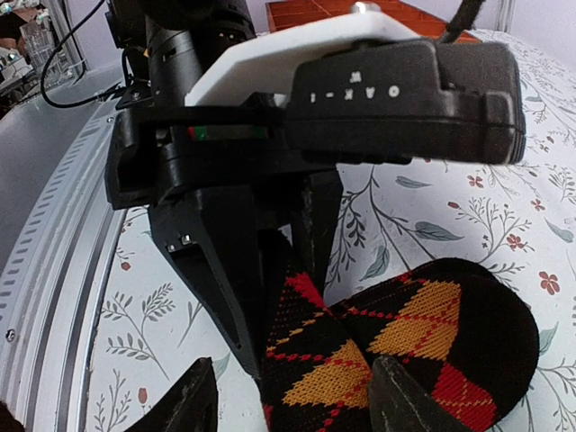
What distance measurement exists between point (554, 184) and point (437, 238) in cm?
13.9

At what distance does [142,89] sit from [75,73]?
371 millimetres

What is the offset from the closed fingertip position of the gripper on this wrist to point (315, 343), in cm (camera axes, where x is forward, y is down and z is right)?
(0.5, -0.8, 0.7)

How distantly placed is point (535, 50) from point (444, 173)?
1.833 feet

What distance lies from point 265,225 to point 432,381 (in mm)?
92

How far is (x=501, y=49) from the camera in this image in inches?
1.54

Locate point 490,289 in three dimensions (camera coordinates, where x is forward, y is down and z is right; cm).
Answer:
(11.1, 3.3, 8.7)

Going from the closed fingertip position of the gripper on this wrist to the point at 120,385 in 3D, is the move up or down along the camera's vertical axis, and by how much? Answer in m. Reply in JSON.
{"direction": "down", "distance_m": 0.039}

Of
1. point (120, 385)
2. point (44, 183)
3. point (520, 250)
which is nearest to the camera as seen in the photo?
point (120, 385)

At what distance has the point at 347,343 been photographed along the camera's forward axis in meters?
0.102

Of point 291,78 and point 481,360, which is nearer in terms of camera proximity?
point 291,78

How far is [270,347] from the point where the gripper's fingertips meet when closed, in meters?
0.012

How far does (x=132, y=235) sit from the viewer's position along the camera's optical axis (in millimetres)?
200

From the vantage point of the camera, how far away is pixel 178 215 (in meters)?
0.101

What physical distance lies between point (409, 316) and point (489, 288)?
40mm

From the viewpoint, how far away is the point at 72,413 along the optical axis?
0.115m

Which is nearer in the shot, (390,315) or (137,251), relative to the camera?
(390,315)

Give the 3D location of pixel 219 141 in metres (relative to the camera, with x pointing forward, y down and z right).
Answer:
(0.093, -0.023, -0.022)

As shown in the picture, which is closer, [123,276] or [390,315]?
[390,315]

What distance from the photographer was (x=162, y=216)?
12.1 cm

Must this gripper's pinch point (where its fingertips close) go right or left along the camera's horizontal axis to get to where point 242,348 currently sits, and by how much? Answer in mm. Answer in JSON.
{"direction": "left", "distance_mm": 20}

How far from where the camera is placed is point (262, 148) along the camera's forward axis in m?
0.102

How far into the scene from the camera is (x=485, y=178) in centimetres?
20.2

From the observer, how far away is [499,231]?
16.9cm

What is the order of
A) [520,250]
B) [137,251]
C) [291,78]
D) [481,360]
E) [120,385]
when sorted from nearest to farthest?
1. [291,78]
2. [481,360]
3. [120,385]
4. [520,250]
5. [137,251]

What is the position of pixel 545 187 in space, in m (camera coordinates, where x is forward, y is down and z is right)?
(0.189, -0.021, 0.208)
